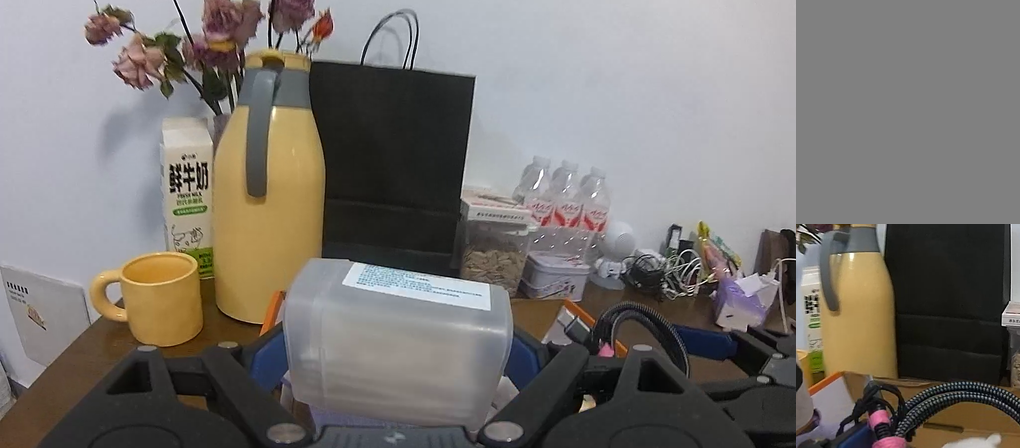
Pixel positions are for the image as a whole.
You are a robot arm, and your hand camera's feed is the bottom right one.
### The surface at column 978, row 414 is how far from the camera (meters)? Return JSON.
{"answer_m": 0.372}

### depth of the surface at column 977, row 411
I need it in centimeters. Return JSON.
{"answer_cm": 37.2}

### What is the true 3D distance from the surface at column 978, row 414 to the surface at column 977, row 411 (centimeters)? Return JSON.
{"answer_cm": 0.5}

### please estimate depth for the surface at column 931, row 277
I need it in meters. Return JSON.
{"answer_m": 0.554}

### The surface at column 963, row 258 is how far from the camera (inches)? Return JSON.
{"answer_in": 20.2}

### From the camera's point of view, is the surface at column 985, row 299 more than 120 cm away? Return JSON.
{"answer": false}

